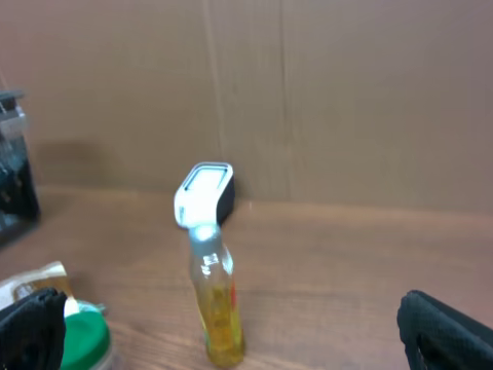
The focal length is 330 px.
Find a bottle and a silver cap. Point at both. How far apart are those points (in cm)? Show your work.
Bottle: at (213, 265), depth ≈ 32.3 cm
Silver cap: at (205, 241), depth ≈ 31.6 cm
Offset across the image ≈ 2.6 cm
Depth offset = 32.3 - 31.6 = 0.7 cm
Total distance = √(offset across the image² + depth offset²) = √(2.6² + 0.7²) = 2.7 cm
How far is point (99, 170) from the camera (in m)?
0.873
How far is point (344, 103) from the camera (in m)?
0.593
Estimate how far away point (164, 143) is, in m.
0.767
